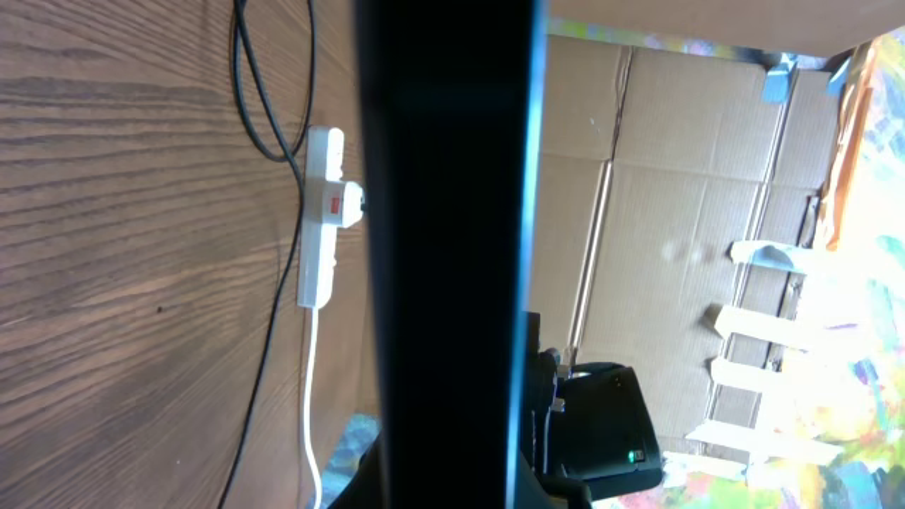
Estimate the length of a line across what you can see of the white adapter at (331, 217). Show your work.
True size ≈ 20.3 cm
Edges: (326, 302), (338, 129)
Apparent size = √((338 - 326)² + (302 - 129)²) = 173 px
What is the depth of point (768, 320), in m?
0.92
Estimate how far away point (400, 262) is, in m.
0.05
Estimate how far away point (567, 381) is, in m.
0.26
